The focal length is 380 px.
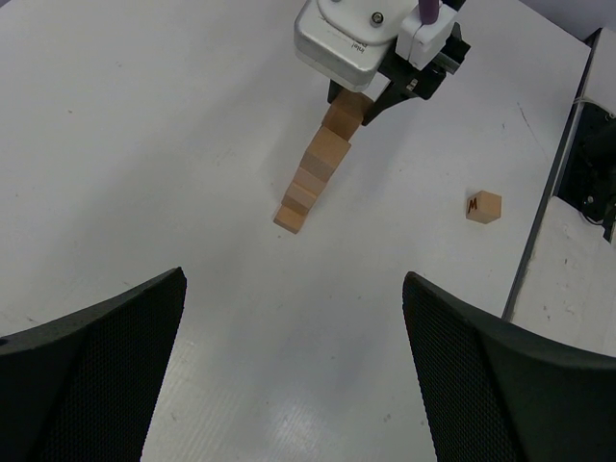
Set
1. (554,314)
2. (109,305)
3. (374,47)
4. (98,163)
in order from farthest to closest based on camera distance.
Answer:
(554,314)
(98,163)
(374,47)
(109,305)

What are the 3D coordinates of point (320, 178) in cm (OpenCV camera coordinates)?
(1.2, -4.9, 33.6)

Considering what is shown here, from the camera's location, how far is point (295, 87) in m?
0.490

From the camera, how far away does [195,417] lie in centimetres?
35.3

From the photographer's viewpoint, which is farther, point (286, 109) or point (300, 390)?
point (286, 109)

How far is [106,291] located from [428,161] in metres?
0.413

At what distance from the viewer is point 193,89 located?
45.6 centimetres

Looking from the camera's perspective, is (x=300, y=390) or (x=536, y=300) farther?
(x=536, y=300)

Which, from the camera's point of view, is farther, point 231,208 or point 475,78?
point 475,78

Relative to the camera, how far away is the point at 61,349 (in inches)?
2.99

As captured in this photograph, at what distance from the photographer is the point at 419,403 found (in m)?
0.403

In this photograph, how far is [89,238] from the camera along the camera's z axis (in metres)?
0.379

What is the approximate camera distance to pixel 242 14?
505 millimetres

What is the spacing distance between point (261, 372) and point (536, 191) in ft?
1.466

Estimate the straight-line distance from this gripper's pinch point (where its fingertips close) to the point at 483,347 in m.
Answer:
0.082

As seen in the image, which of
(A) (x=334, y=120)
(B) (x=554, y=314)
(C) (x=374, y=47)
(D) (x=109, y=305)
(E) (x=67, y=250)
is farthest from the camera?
(B) (x=554, y=314)

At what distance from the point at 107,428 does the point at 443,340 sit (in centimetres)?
9.1

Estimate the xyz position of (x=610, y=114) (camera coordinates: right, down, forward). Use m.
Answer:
(0.488, -0.191, 0.597)

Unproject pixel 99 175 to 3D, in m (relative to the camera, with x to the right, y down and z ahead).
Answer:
(-0.222, -0.062, 0.400)

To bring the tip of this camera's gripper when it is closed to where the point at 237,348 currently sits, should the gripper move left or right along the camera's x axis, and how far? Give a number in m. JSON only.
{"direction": "left", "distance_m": 0.064}

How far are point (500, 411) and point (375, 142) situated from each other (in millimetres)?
447

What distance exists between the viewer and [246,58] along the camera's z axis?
0.486m

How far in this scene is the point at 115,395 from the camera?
0.097m

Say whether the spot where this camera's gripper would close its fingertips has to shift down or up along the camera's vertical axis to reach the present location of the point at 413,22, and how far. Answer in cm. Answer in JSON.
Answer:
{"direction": "up", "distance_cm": 9.9}

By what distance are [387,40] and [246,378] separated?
12.79 inches

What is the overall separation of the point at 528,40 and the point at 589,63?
0.119m

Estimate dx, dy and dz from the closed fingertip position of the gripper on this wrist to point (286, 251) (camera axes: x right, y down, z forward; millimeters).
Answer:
(-17, 3, 271)
